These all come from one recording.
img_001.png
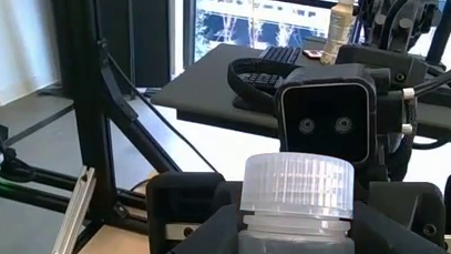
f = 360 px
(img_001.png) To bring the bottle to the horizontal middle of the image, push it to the left.
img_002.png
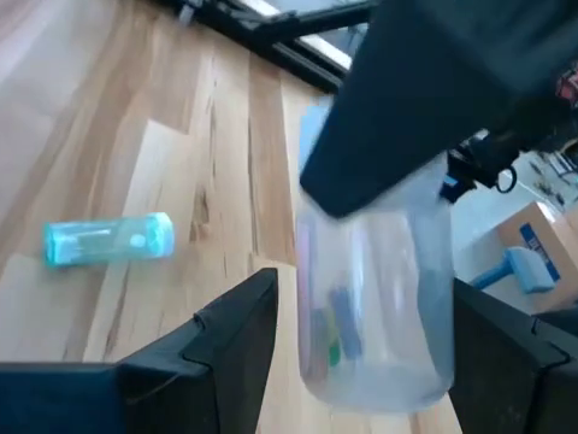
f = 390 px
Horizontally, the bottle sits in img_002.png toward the left.
